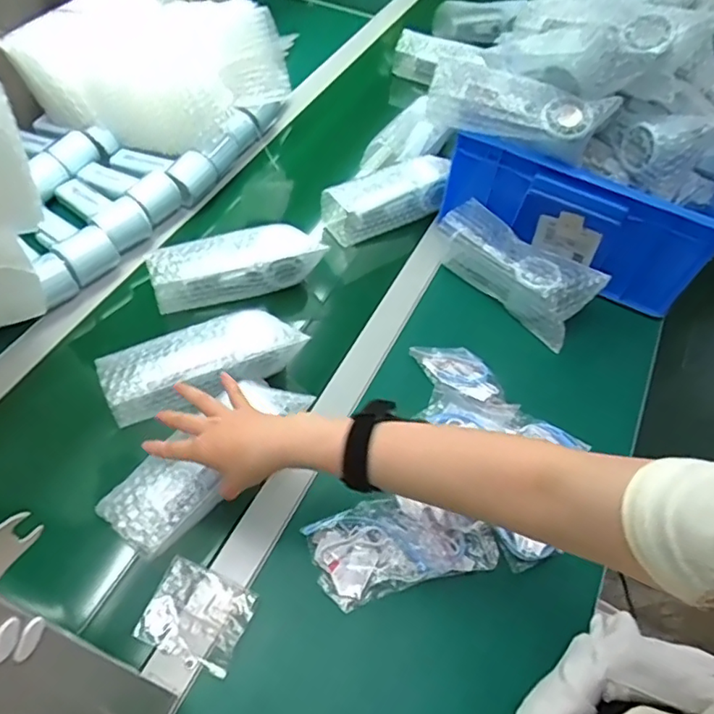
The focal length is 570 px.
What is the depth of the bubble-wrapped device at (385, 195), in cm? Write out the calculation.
Opposite edges: (321, 220), (448, 175)
Physical size ≈ 19.3 cm
Apparent size = √((448 - 321)² + (220 - 175)²) = 135 px
Depth = focal length × physical size / apparent size = 570 × 19.3 / 135 = 81.5 cm
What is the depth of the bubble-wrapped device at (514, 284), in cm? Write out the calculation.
Opposite edges: (442, 217), (578, 312)
Physical size ≈ 21.5 cm
Apparent size = √((578 - 442)² + (312 - 217)²) = 166 px
Depth = focal length × physical size / apparent size = 570 × 21.5 / 166 = 73.8 cm
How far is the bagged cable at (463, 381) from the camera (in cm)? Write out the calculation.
Opposite edges: (410, 347), (518, 408)
Physical size ≈ 14.5 cm
Apparent size = √((518 - 410)² + (408 - 347)²) = 124 px
Depth = focal length × physical size / apparent size = 570 × 14.5 / 124 = 66.7 cm
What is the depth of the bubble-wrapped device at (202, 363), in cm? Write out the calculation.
Opposite edges: (107, 405), (308, 335)
Physical size ≈ 23.2 cm
Apparent size = √((308 - 107)² + (405 - 335)²) = 213 px
Depth = focal length × physical size / apparent size = 570 × 23.2 / 213 = 62.1 cm
